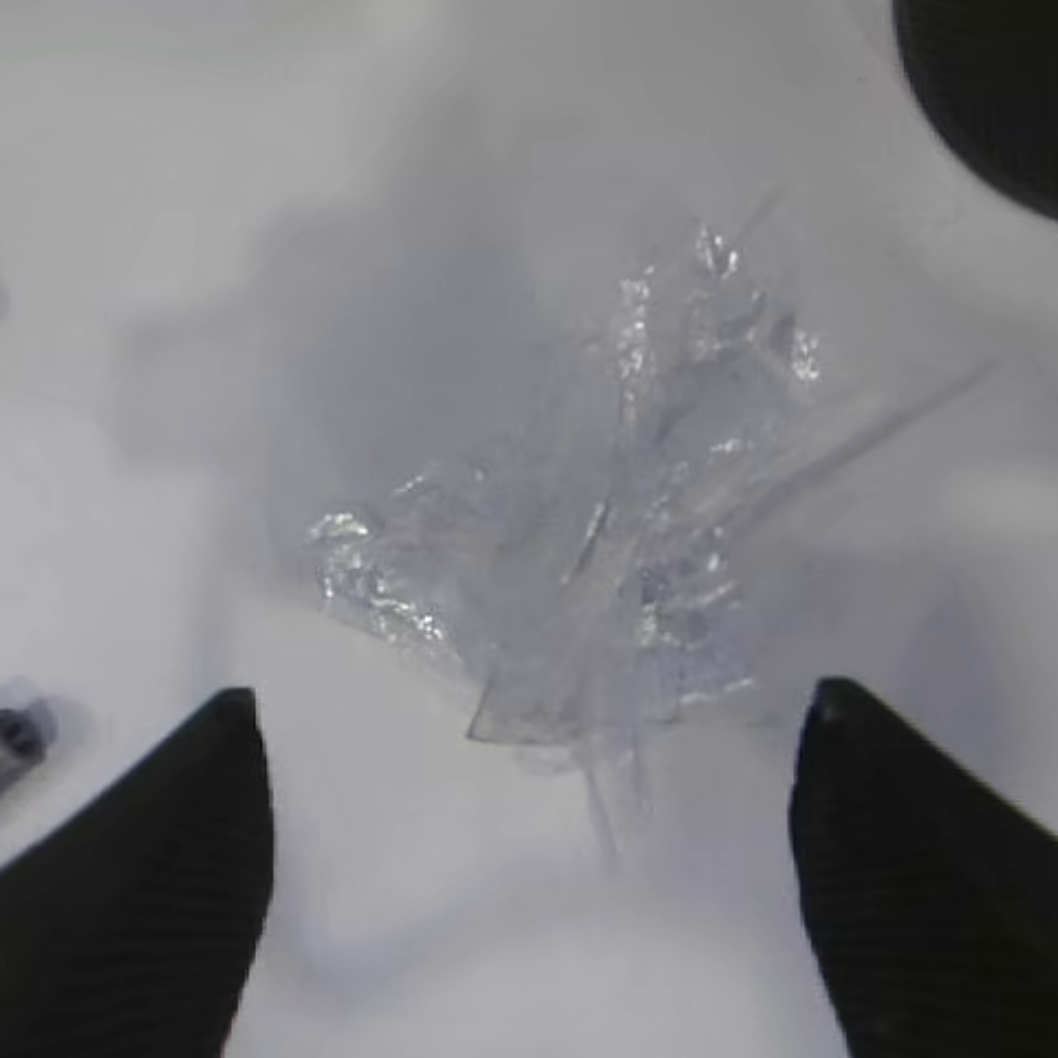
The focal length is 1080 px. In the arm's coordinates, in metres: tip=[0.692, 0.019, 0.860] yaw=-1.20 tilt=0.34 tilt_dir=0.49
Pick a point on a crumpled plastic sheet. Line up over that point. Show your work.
Crumpled plastic sheet: pixel (598, 552)
Going straight down, the gripper lands at: (532, 606)
Error right in the image ≈ 0.011 m
Error up in the image ≈ 0.010 m
Image right, in the arm's axes = (cos(yaw), sin(yaw)) = (cos(-1.20), sin(-1.20)) = (0.362, -0.932)
Image up, in the arm's axes = (-sin(yaw), cos(yaw)) = (0.932, 0.362)
Move = error right * image right + error up * image up = 0.011 * (0.362, -0.932) + 0.010 * (0.932, 0.362) = (0.013, -0.007) m
New position = tip + move = (0.692, 0.019) + (0.013, -0.007) = (0.705, 0.012) m
Distance to move = sqrt(0.013^2 + (-0.007)^2) = 0.015 m
Lined up before the move (within 0.02 m)? 0.015 < 0.02, so yes
